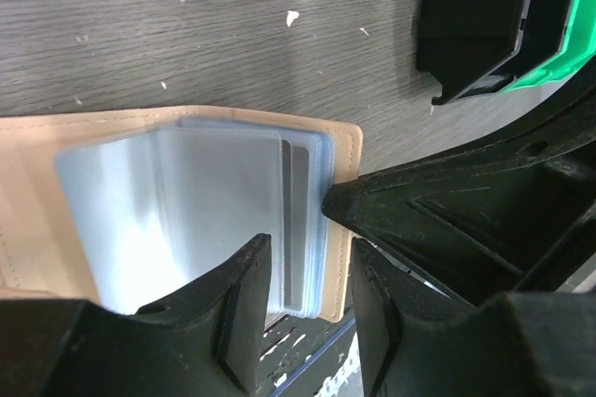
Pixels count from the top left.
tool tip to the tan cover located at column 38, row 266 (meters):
0.107
